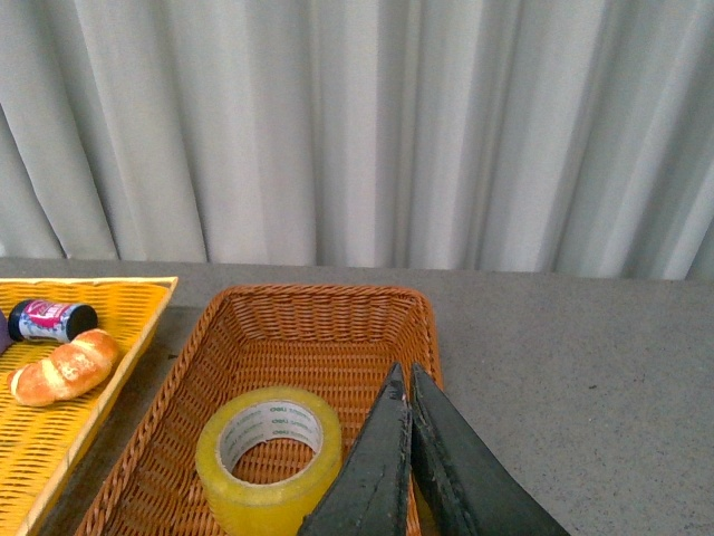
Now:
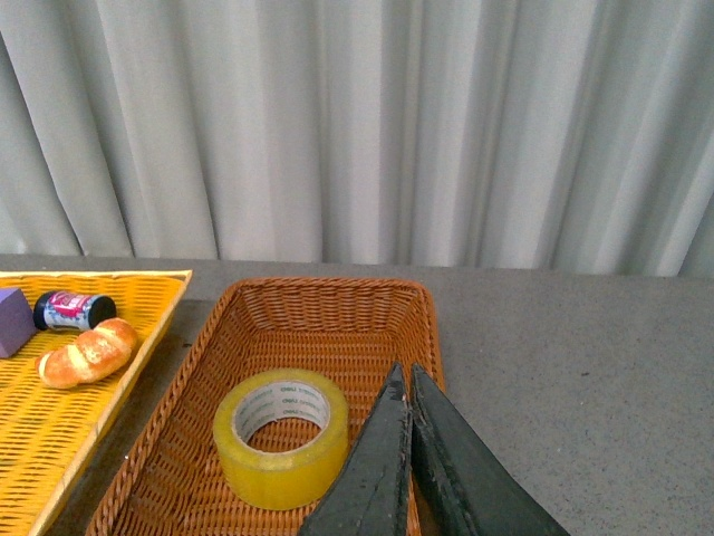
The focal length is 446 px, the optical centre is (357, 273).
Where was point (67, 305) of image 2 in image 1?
[44, 315]
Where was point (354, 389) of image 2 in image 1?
[349, 405]
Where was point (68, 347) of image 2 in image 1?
[43, 363]
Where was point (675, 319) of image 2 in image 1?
[684, 326]
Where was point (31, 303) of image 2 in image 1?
[6, 312]
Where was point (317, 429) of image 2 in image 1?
[309, 451]
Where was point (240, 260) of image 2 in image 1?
[230, 263]
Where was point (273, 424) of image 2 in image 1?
[263, 446]
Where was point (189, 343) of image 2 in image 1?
[174, 354]
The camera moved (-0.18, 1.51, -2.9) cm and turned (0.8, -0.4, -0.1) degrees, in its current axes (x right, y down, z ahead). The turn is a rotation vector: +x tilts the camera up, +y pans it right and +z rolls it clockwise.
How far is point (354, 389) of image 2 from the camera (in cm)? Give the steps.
In image 1: (349, 405)
Lens distortion: small
Corrected for the turn = (349, 405) rotated by (-0.8, 0.4, 0.1) degrees = (352, 412)
Disparity in y = 412 - 389 = 23 px
Pixels from centre = 412 - 273 = 139 px
Depth = (focal length × move down - pixels from centre × move ahead) / disparity = (446 × 1.51 - 139 × (-2.9)) / 23 = (673.46 - (-403.1)) / 23 = 1076.56 / 23 = 46.8 cm
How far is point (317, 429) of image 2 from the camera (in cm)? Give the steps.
In image 1: (309, 451)
Lens distortion: small
Corrected for the turn = (309, 451) rotated by (-0.8, 0.4, 0.1) degrees = (312, 458)
Disparity in y = 458 - 429 = 29 px
Pixels from centre = 458 - 273 = 185 px
Depth = (focal length × move down - pixels from centre × move ahead) / disparity = (446 × 1.51 - 185 × (-2.9)) / 29 = (673.46 - (-536.5)) / 29 = 1209.96 / 29 = 41.7 cm
